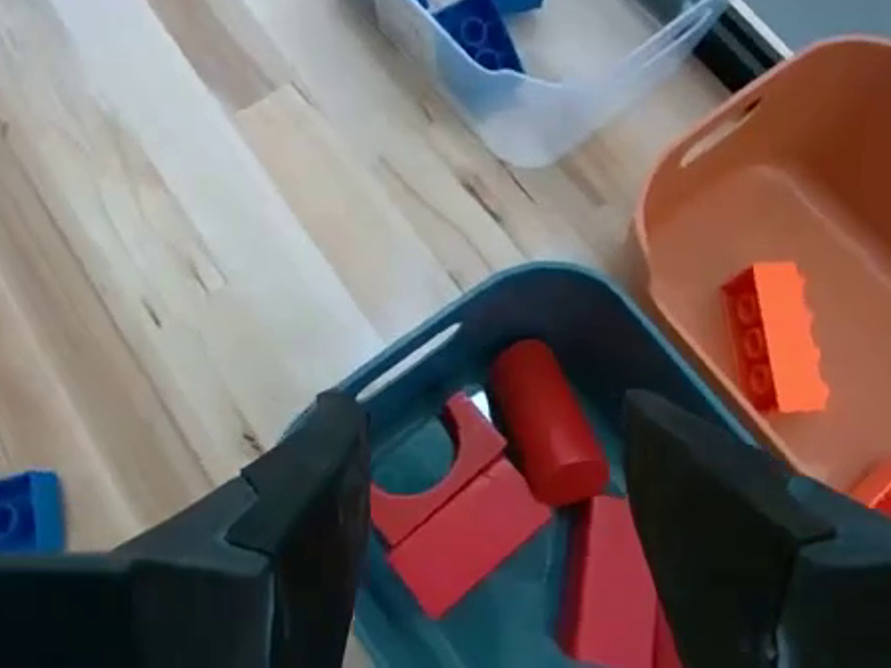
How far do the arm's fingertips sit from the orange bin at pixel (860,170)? 27.8 centimeters
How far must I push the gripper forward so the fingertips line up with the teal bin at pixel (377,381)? 11.0 centimeters
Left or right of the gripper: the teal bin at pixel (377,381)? Left
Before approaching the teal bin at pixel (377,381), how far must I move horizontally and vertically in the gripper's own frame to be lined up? 2.9 centimeters left; 4.7 centimeters down
